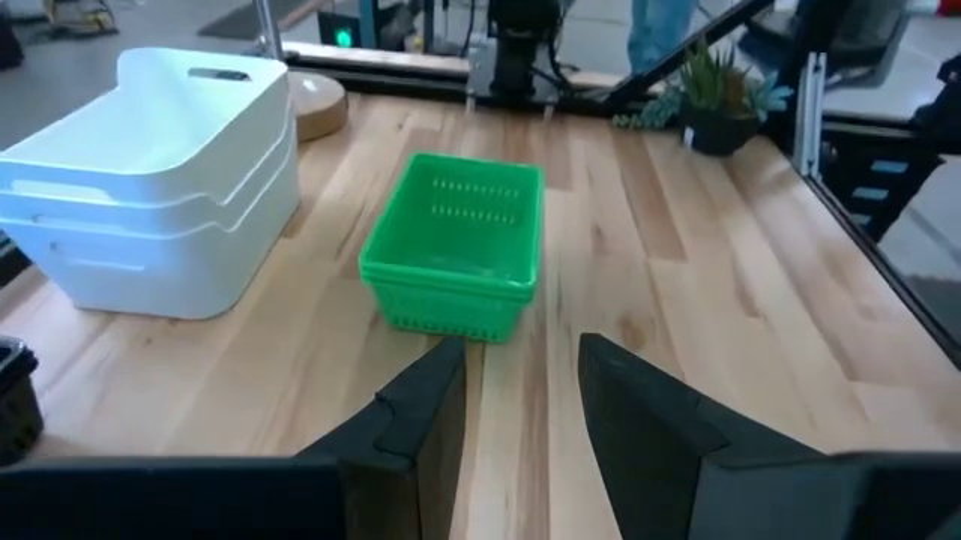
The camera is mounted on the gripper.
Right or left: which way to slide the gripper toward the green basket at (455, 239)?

Left, as far as I can tell.

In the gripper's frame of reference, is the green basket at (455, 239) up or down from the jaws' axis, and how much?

The gripper should go 6.8 centimeters down.

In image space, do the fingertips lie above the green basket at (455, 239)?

No.

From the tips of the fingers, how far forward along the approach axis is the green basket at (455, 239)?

33.5 centimeters or so.

